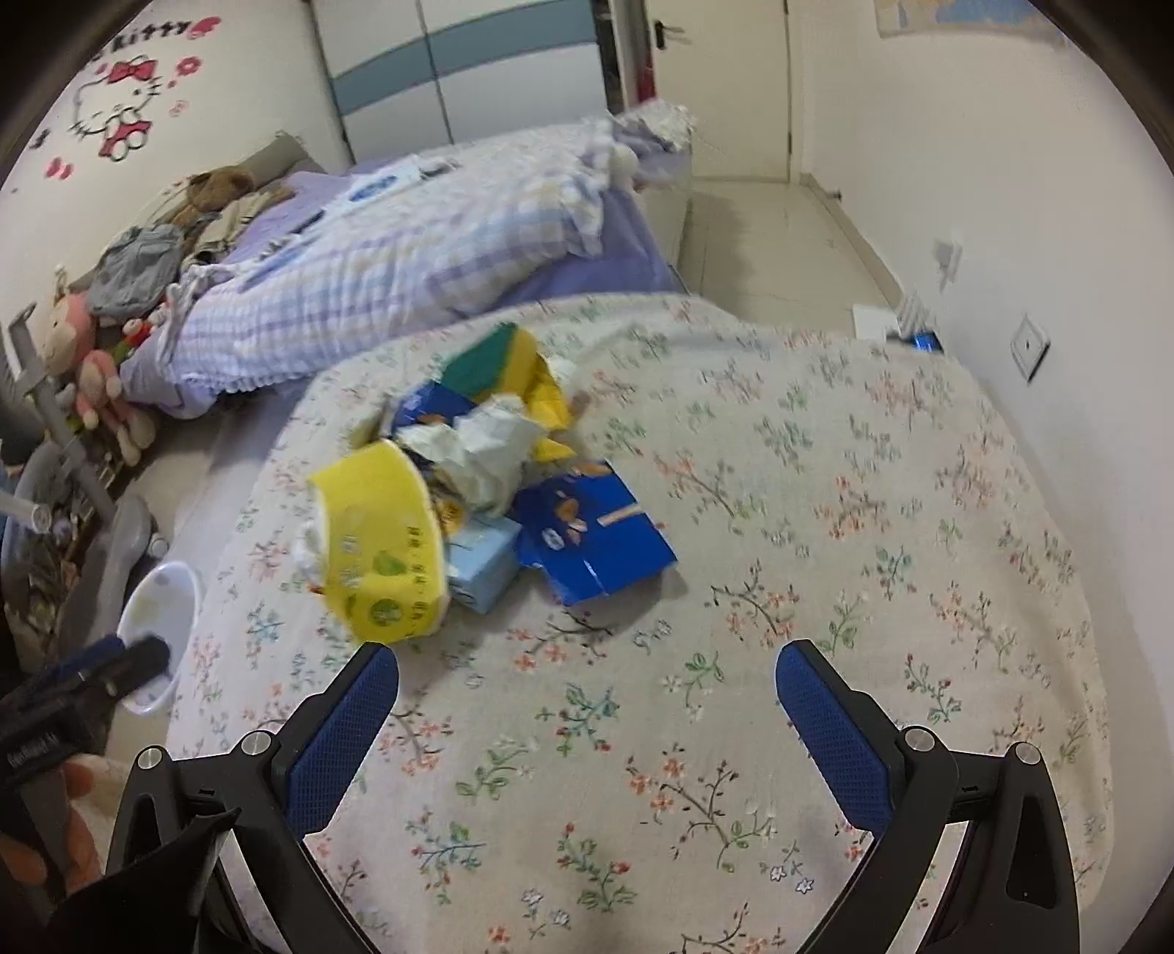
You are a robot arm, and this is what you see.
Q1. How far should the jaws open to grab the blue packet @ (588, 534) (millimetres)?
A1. 78 mm

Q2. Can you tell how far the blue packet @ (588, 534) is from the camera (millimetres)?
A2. 258 mm

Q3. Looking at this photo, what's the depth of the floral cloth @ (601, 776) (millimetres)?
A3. 201 mm

